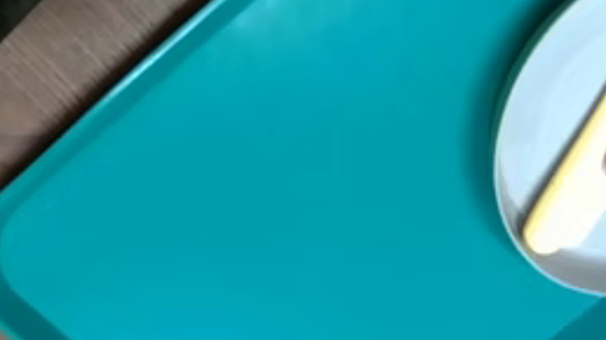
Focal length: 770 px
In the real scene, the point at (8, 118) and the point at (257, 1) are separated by 128 mm, point to point.
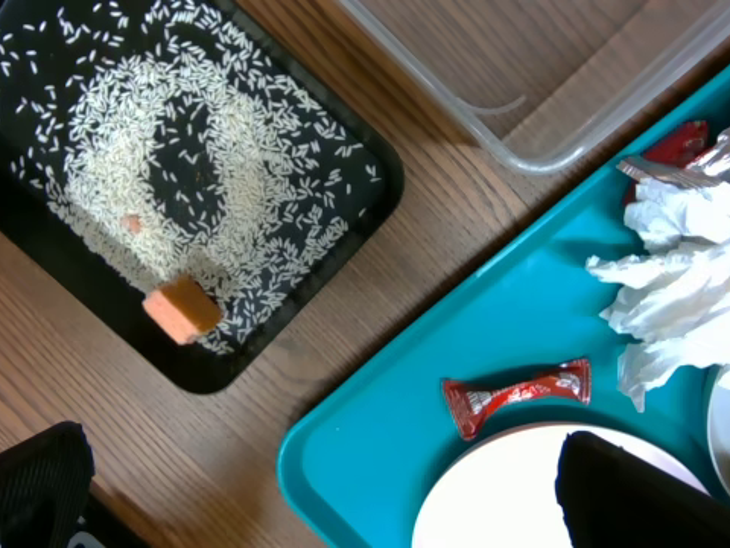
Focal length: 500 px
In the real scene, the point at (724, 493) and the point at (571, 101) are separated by 259 mm, point to point.
